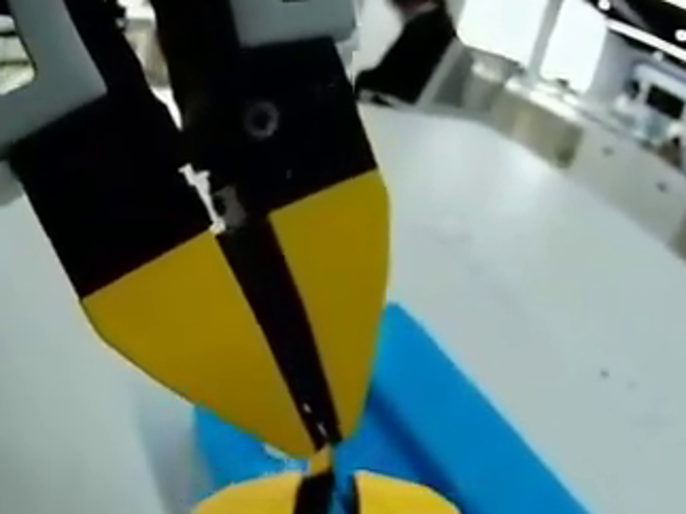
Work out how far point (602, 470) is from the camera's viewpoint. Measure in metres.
0.251 metres.
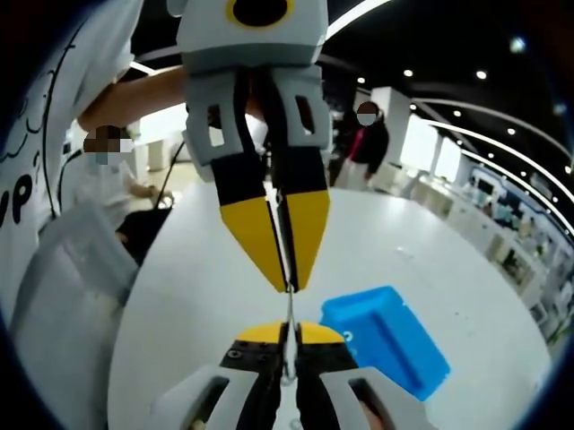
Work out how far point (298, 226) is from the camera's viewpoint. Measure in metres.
0.094 metres.
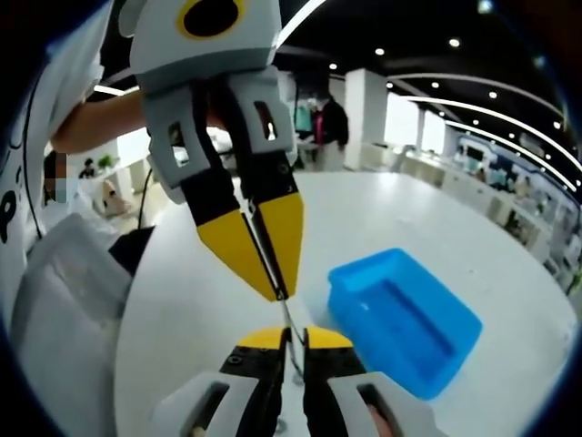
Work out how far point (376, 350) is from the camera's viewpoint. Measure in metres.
0.147 metres.
